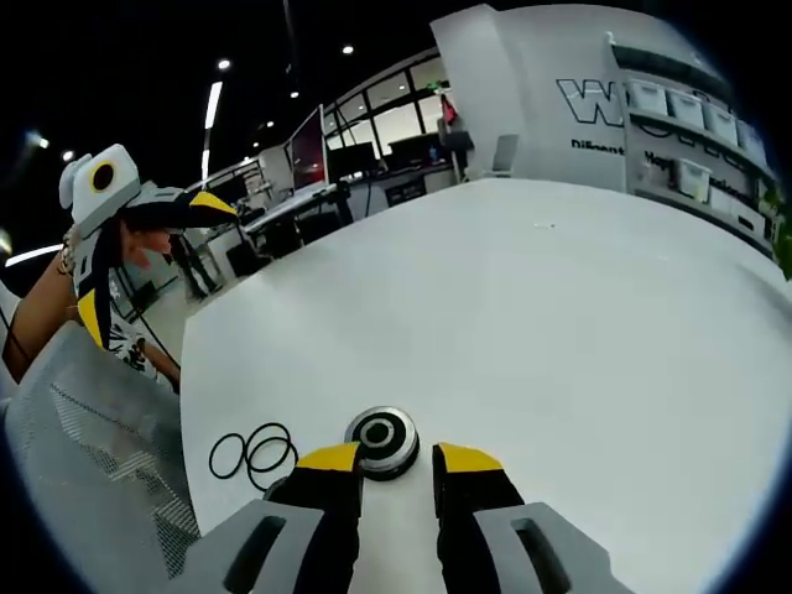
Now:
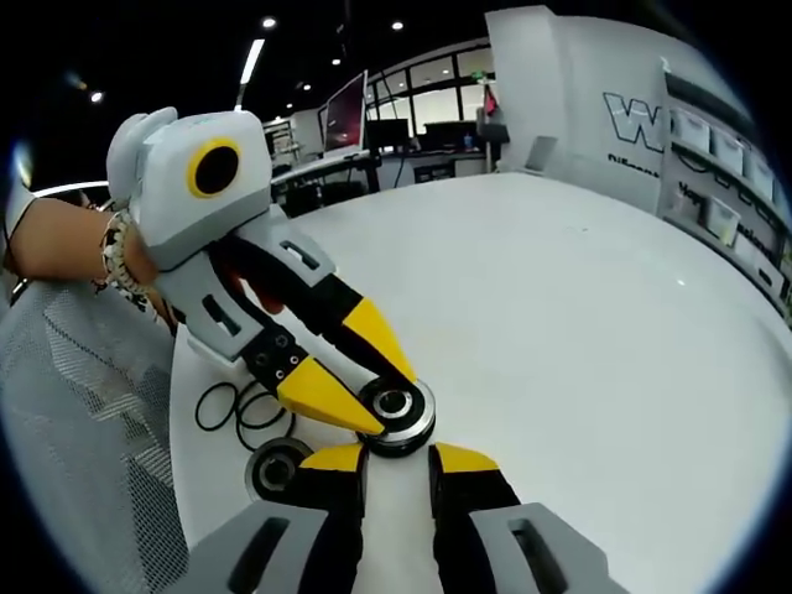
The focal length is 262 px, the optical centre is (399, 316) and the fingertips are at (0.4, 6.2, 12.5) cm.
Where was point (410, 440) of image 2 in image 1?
[396, 463]
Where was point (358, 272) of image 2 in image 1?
[341, 309]
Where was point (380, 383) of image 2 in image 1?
[365, 415]
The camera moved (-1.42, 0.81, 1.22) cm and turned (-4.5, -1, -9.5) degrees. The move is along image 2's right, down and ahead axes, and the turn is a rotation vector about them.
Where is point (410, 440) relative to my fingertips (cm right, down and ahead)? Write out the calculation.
In image 1: (396, 463)
Lens distortion: too large to triangulate
Depth ≈ 11.2 cm
Right of the camera ≈ 0.5 cm
Down from the camera ≈ 5.8 cm
From the fingertips = (right, down, depth) − fingertips = (0.5, 5.8, 11.2) − (0.4, 6.2, 12.5) = (0.1, -0.4, -1.3) cm
Is that point where the fingertips would close? yes
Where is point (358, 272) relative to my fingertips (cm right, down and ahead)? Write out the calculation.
In image 1: (341, 309)
Lens distortion: small
Corrected for the turn = (341, 309) rotated by (4.5, 1, 9.5) degrees = (349, 279)
Shift in x = 349 − 358 = -9 px, too small to triangulate
Depth ≈ 27.5 cm
Right of the camera = (x − centre x) × depth ÷ focal length = (358 − 399) × 27.5 ÷ 262 = -4.3 cm
Down from the camera = (y − centre y) × depth ÷ focal length = (272 − 316) × 27.5 ÷ 262 = -4.6 cm
From the fingertips = (right, down, depth) − fingertips = (-4.3, -4.6, 27.5) − (0.4, 6.2, 12.5) = (-4.7, -10.8, 15.0) cm
Is that point where the fingertips would close? no
